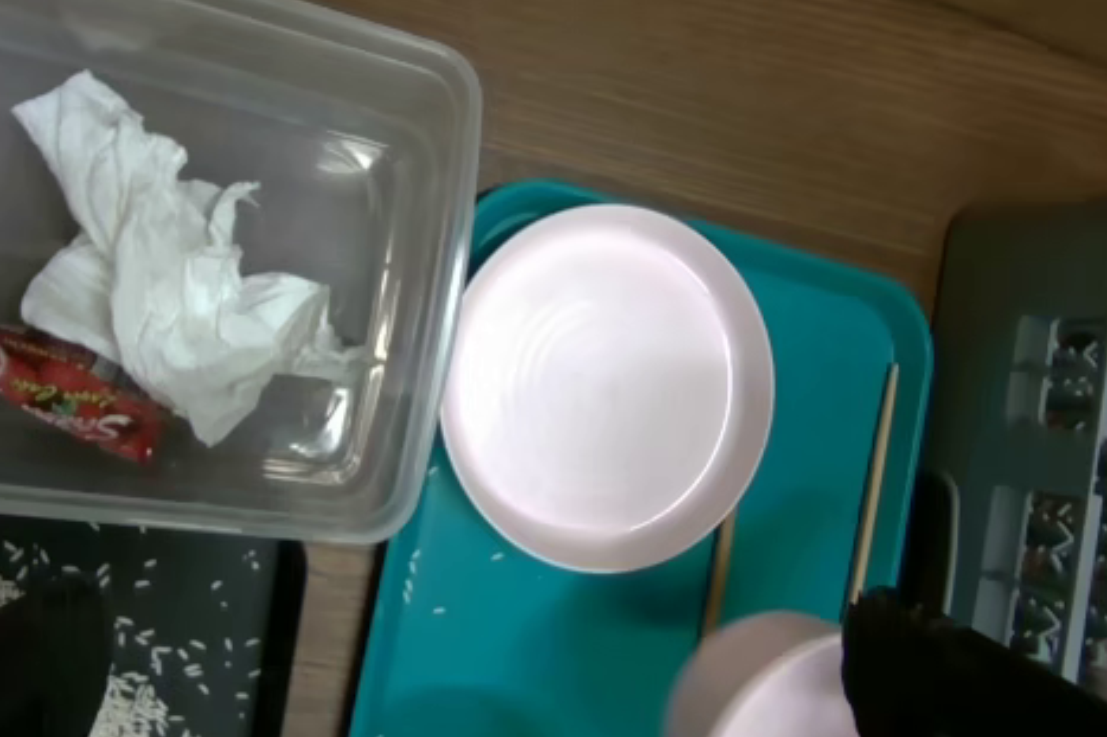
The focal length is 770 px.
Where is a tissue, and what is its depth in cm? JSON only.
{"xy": [143, 295], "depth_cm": 30.1}
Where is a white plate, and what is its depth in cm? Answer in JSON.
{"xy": [608, 404], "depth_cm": 40.8}
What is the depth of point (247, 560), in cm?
35.9
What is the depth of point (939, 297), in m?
0.472
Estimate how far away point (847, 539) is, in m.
0.455
